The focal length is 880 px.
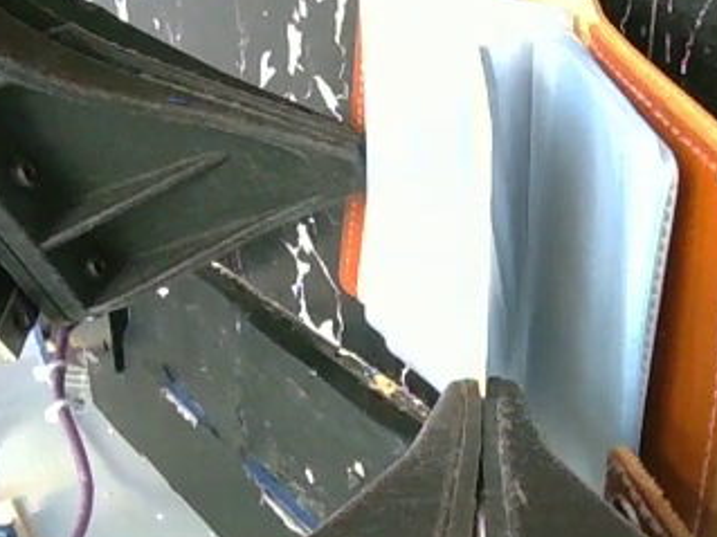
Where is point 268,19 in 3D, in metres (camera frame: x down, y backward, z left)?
(-0.074, -0.270, 0.026)

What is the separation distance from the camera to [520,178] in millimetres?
162

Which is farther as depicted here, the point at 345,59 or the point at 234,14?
the point at 234,14

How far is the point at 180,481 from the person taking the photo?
426mm

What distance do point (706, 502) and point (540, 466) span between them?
4.4cm

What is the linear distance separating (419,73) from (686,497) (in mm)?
104

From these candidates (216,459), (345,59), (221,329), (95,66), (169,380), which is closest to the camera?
(95,66)

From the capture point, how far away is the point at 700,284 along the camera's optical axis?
0.12m

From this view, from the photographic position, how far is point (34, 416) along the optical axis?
64.4cm

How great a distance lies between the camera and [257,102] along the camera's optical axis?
22.3 cm

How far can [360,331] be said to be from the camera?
10.51 inches

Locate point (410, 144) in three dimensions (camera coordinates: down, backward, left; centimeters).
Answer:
(-2.7, -19.6, -1.2)

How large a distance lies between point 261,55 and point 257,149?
0.233 feet

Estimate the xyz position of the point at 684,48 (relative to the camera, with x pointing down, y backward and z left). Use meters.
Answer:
(-0.040, -0.154, -0.059)

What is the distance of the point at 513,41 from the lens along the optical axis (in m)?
0.16

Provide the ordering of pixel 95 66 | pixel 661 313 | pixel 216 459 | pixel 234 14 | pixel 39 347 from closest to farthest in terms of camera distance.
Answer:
pixel 661 313 < pixel 95 66 < pixel 234 14 < pixel 216 459 < pixel 39 347

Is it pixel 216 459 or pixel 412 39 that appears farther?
pixel 216 459

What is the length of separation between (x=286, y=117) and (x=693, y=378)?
12.8cm

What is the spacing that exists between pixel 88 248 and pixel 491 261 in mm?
107

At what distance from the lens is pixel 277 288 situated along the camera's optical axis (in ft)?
1.00

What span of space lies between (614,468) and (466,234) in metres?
0.06

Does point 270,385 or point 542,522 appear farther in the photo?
point 270,385

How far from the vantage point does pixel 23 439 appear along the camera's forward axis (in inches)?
27.14
